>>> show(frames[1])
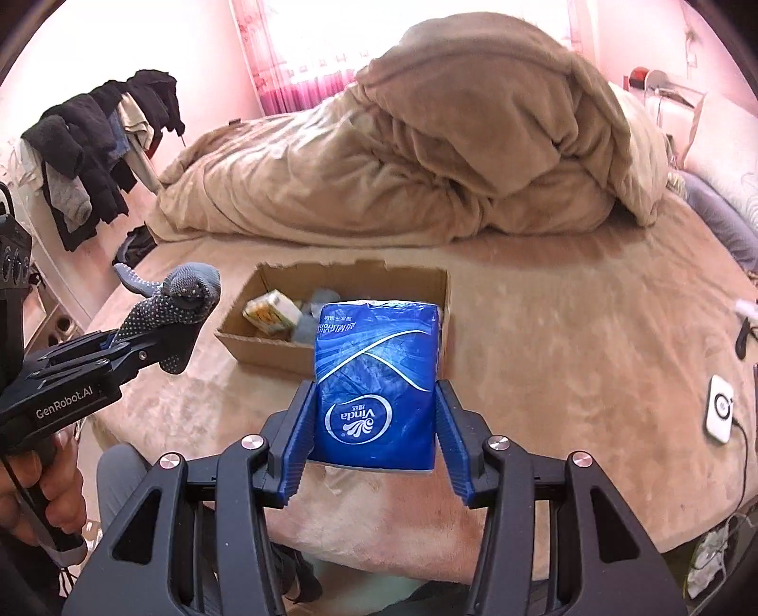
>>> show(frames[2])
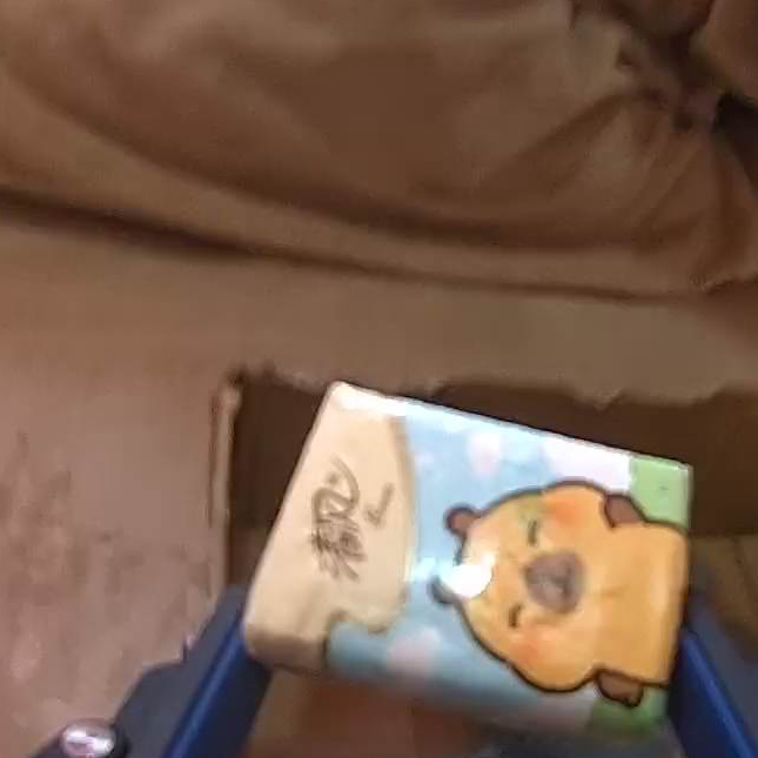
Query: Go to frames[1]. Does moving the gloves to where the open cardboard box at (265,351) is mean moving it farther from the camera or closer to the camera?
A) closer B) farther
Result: B
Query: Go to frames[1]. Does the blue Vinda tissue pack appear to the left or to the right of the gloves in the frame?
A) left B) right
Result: B
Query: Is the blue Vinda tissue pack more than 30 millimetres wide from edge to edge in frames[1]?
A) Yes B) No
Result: A
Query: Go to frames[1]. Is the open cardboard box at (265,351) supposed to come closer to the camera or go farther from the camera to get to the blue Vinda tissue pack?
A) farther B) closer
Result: B
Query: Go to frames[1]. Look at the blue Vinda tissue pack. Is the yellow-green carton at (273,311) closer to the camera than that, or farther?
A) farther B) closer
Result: A
